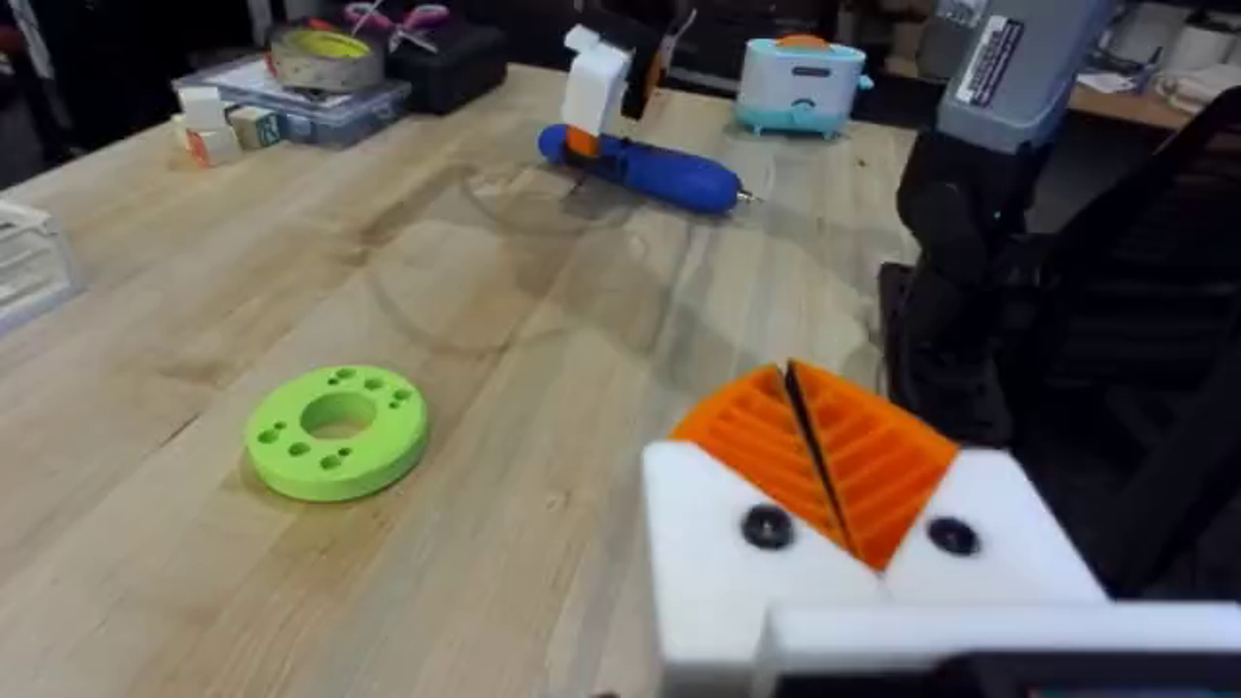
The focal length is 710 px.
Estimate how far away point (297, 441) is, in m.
0.350
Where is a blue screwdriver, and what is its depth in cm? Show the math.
Location: (687, 181)
Endpoints: (638, 190), (652, 146)
Size in pixels = sqrt((652 - 638)**2 + (190 - 146)**2) = 46 px
Actual size ~ 4.1 cm
Depth = focal length * actual size / size in pixels = 710 * 4.1 / 46 = 63.3 cm
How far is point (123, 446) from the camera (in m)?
0.364
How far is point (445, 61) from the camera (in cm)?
74.9
